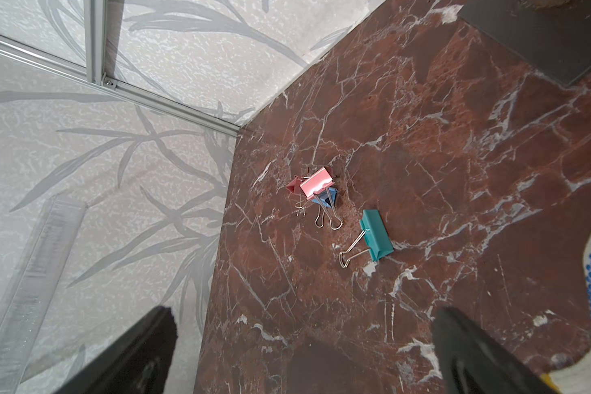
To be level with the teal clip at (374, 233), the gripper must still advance 18.1 centimetres.
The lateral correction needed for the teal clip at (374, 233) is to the right.
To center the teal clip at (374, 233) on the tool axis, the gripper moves 8.0 centimetres to the right and 11.8 centimetres down.
